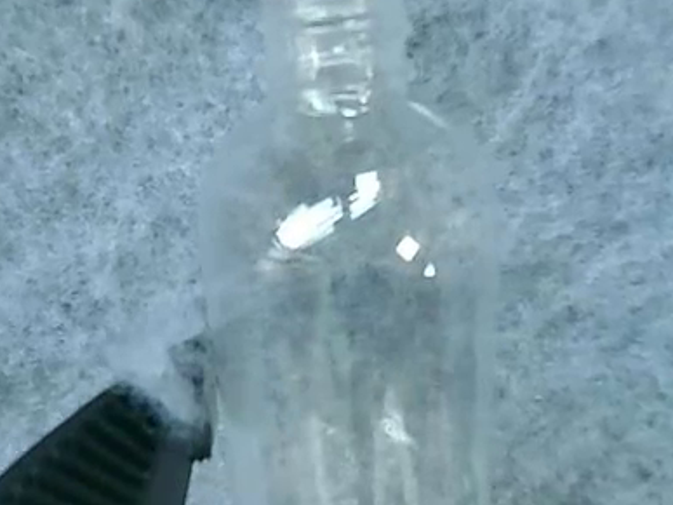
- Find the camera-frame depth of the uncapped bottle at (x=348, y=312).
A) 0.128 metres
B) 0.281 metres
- A
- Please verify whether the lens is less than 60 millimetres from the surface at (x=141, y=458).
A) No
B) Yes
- A
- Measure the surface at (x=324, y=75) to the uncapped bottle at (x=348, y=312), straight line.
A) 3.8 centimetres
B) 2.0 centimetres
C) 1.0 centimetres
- A
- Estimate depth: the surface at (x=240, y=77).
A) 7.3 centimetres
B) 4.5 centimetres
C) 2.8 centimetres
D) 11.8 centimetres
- D
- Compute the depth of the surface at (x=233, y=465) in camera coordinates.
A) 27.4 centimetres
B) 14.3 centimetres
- B
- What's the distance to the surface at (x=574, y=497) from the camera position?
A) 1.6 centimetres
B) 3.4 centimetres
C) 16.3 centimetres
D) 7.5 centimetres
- C
